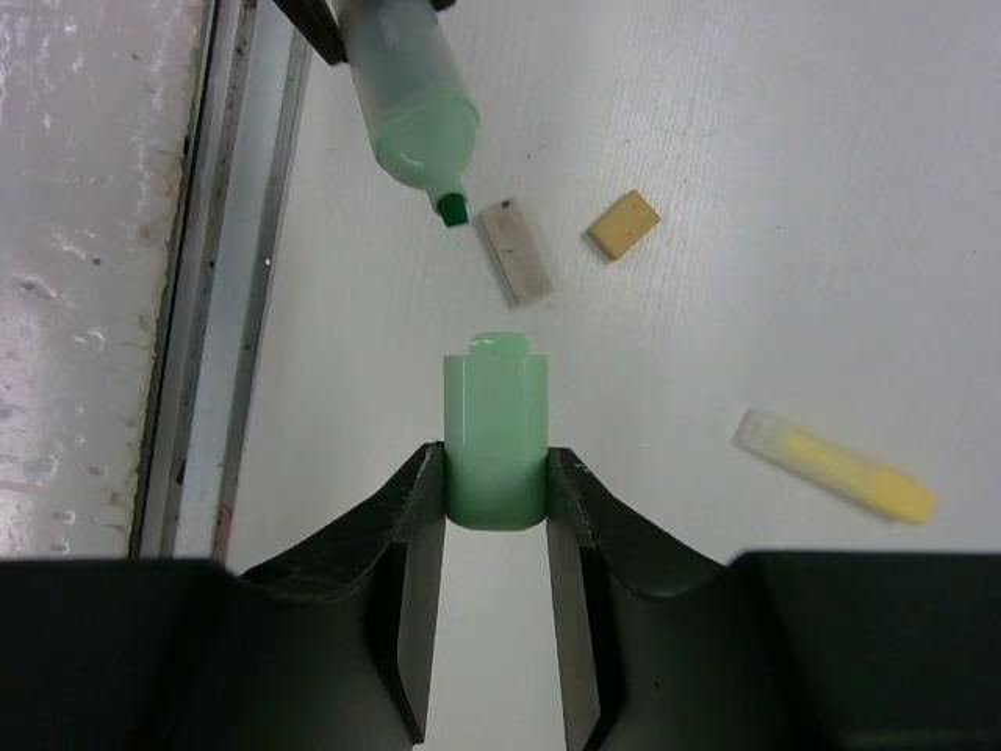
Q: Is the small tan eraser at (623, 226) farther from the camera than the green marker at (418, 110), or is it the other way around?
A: the small tan eraser
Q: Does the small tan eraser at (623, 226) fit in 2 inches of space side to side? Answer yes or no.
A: yes
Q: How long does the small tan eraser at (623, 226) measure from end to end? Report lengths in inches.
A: ~1.3 inches
